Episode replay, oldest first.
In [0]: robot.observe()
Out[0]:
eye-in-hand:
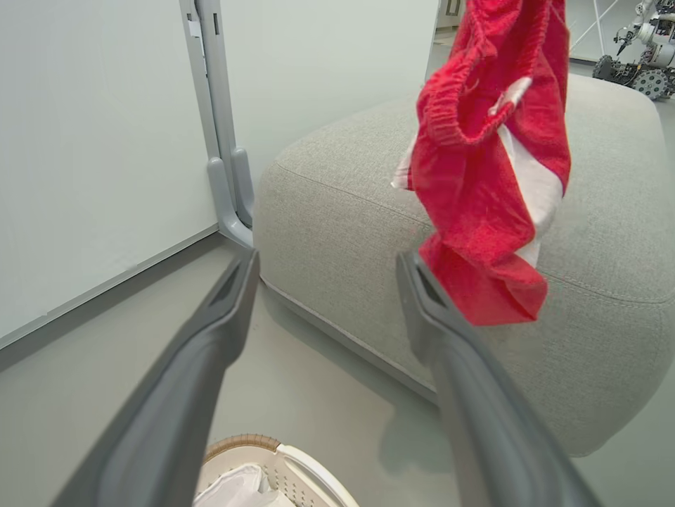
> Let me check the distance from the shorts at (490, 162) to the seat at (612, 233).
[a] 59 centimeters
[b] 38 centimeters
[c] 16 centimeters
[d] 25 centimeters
[d]
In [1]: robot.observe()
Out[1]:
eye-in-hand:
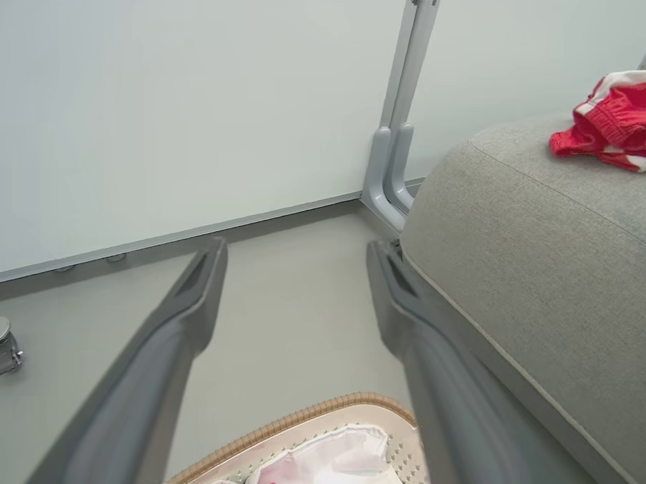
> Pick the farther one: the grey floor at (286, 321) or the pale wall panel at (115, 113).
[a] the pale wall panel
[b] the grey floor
[b]
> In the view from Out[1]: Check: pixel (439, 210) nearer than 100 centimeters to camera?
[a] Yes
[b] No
[a]
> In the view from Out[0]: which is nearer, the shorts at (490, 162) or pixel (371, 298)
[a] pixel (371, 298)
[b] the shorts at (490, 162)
[b]
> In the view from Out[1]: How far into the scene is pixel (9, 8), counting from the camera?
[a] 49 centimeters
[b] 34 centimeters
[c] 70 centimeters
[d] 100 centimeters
[b]
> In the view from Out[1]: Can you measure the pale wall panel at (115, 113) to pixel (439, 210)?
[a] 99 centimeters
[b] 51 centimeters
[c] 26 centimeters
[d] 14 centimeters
[b]
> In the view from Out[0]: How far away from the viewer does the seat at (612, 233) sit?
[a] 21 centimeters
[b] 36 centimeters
[b]
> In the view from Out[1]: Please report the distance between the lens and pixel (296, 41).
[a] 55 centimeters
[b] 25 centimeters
[a]
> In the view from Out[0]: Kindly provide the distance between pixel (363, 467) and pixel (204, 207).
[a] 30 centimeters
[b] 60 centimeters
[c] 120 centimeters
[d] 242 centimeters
[b]
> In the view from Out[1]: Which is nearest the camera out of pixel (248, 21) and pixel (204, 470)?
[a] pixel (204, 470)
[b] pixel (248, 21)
[a]
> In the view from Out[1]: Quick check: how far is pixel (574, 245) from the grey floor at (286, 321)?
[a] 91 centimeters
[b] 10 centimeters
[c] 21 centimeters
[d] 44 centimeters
[d]
